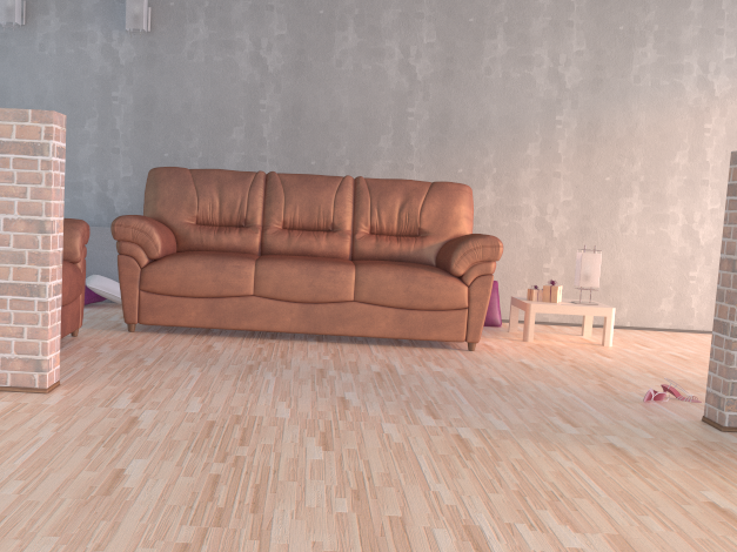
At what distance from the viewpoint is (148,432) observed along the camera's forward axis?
3.33m

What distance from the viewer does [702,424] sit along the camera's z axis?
4.13 metres

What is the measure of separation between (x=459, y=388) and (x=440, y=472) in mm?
1551

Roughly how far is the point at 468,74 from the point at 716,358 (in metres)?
3.86

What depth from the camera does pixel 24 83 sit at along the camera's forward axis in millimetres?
7338

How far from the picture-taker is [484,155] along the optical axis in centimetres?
756

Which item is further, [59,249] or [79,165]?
[79,165]

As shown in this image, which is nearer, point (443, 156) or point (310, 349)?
point (310, 349)

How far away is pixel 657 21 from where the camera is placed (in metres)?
7.56

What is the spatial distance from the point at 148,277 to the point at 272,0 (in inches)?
103

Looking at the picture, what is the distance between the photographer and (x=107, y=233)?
23.8ft

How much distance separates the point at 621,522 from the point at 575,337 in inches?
169

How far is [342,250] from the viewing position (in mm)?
6391

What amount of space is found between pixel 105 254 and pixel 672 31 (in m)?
4.29

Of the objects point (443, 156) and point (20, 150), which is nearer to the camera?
point (20, 150)

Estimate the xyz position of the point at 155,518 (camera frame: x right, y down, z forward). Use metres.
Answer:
(-0.51, 0.58, 2.43)

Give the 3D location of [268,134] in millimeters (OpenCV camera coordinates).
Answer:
(-715, -1007, 7461)

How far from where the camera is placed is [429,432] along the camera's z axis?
143 inches

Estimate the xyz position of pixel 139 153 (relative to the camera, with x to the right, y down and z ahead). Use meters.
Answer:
(-1.64, -0.88, 7.42)

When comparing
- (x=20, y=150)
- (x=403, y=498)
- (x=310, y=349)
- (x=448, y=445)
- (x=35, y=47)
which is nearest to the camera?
(x=403, y=498)

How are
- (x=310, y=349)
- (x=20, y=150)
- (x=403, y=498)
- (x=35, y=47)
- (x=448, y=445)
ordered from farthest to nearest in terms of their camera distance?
(x=35, y=47), (x=310, y=349), (x=20, y=150), (x=448, y=445), (x=403, y=498)

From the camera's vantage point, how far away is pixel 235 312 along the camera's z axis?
19.0 ft

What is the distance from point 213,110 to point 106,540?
5498mm
